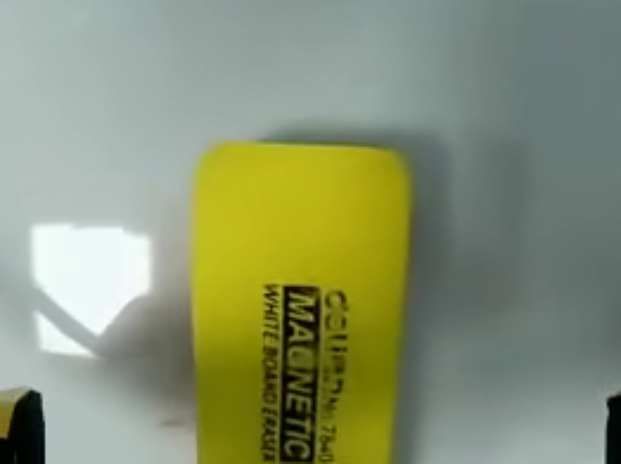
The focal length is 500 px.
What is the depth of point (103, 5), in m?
0.137
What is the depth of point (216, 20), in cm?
13.8
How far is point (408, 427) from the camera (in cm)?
13.7
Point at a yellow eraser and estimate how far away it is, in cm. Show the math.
Position in the image: (299, 223)
Endpoints: (195, 350), (399, 350)
Size in pixels = 399 - 195 = 204 px
Physical size: about 4.7 cm
Distance = focal length * physical size / size in pixels = 500 * 4.7 / 204 = 11.5 cm
